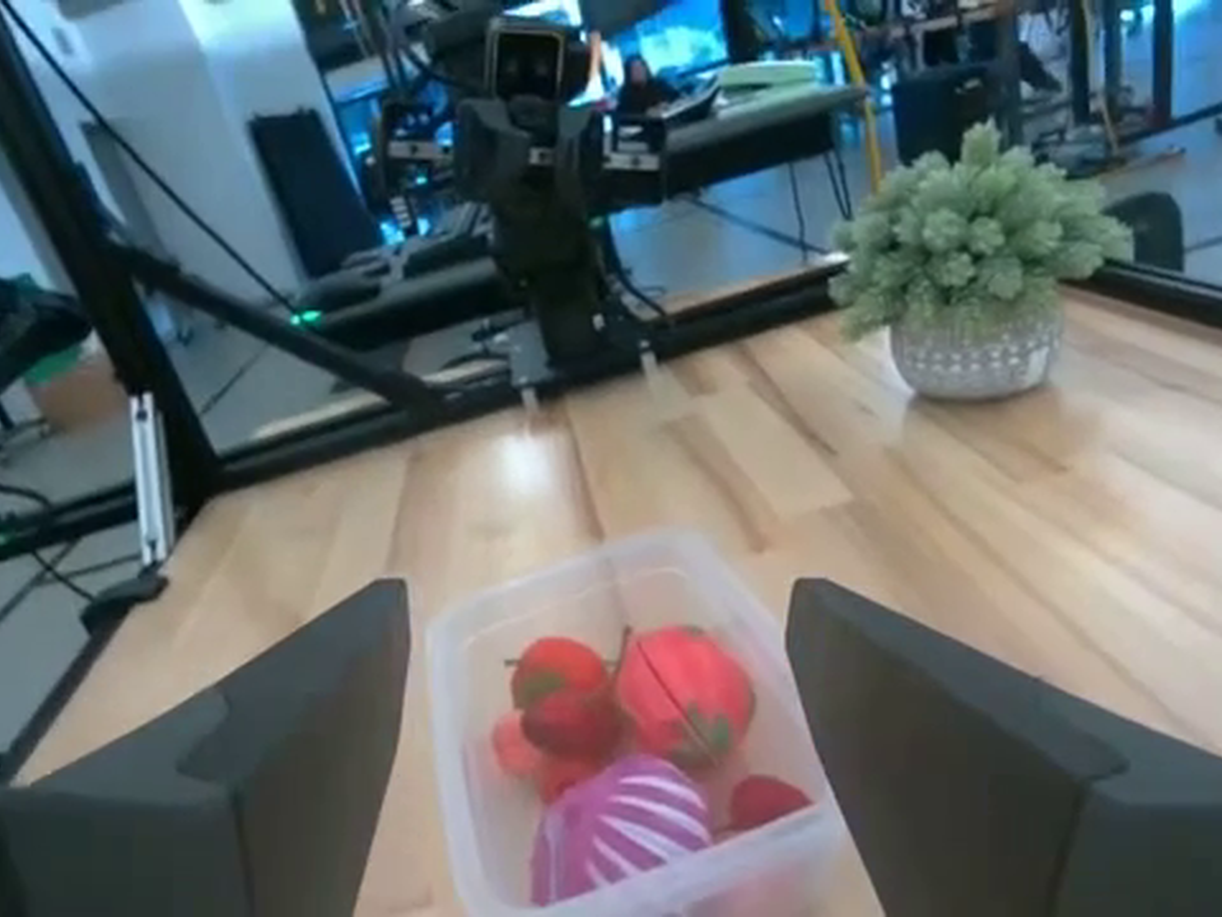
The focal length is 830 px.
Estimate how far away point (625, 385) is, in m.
0.692
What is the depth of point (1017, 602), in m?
0.334
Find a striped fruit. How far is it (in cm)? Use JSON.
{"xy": [683, 691], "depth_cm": 27.9}
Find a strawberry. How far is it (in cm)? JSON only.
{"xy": [558, 663], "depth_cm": 32.8}
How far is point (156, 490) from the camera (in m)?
0.672
